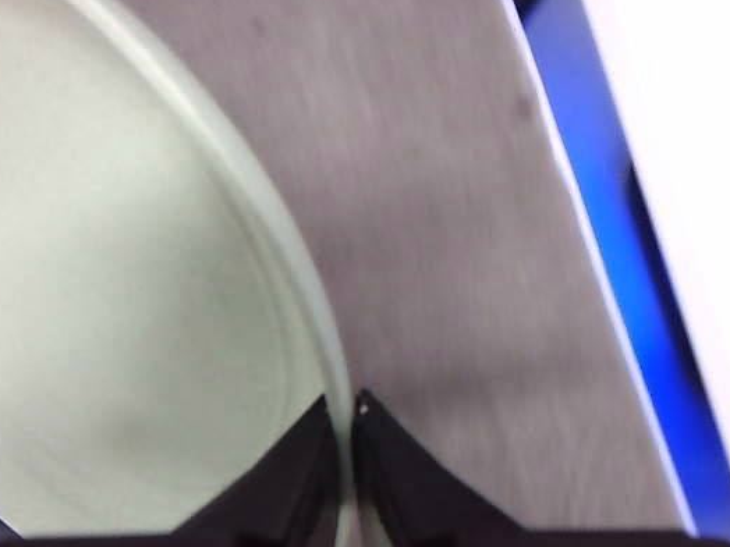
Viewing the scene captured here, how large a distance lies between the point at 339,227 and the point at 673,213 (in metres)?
0.16

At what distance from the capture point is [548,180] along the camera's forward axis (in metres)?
0.30

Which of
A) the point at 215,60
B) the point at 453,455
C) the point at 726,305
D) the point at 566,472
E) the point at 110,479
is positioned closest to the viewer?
the point at 110,479

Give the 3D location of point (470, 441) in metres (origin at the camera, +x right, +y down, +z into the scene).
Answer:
(0.052, 0.084, 0.314)

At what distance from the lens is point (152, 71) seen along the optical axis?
0.367ft

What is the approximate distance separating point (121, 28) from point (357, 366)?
24.8cm

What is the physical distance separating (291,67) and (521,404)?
0.717 ft

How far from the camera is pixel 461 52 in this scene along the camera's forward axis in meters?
0.32

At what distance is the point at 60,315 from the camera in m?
0.16

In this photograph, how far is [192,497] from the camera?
0.17 meters

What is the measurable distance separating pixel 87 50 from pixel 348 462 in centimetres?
9.2

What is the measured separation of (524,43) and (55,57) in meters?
0.24

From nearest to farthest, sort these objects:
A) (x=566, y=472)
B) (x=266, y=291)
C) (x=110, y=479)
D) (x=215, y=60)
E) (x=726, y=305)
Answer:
(x=266, y=291) → (x=110, y=479) → (x=726, y=305) → (x=566, y=472) → (x=215, y=60)

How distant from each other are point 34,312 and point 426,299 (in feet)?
0.66

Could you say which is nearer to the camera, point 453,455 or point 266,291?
point 266,291

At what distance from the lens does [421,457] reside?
3.95 inches

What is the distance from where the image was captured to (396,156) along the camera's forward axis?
0.33 m

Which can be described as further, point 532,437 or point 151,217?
point 532,437

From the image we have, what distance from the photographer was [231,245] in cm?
13.1

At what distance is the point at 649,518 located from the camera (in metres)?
0.28

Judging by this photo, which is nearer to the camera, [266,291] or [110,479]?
[266,291]

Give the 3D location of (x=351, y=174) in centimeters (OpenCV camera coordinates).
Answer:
(-0.7, -5.3, 34.1)

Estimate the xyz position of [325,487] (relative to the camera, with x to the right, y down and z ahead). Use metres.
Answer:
(-0.007, 0.035, 0.103)
